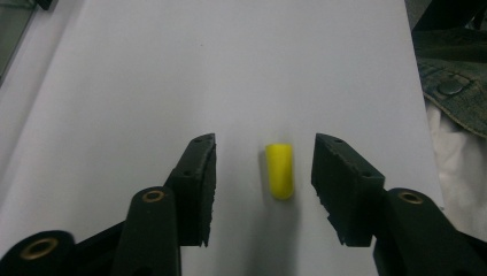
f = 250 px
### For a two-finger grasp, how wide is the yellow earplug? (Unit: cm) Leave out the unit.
1.1

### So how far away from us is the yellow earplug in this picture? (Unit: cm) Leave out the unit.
11.4

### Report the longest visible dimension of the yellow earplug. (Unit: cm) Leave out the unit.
2.5

